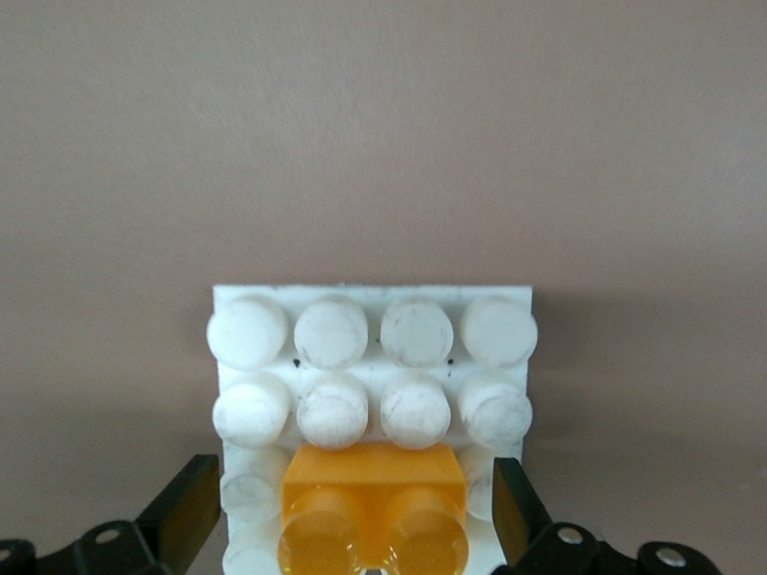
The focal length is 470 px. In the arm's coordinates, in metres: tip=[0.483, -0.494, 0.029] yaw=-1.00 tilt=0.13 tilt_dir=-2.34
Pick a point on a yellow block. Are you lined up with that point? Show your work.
Yellow block: at (374, 509)
Where the gripper would land: (358, 468)
Gap right in the image ≈ 0.005 m
Gap up in the image ≈ -0.008 m
Image right, in the arm's axes = (cos(yaw), sin(yaw)) = (cos(-1.00), sin(-1.00)) = (0.540, -0.841)
Image up, in the arm's axes = (-sin(yaw), cos(yaw)) = (0.841, 0.540)
Move = gap right × image right + gap up × image up = 0.005 × (0.540, -0.841) + (-0.008) × (0.841, 0.540) = (-0.004, -0.009) m
Goal = tip + move = (0.483, -0.494) + (-0.004, -0.009) = (0.479, -0.503) m
Length of the move = √((-0.004)² + (-0.009)²) = 0.010 m
Lined up (within 0.02 m)? 0.010 < 0.02, so yes
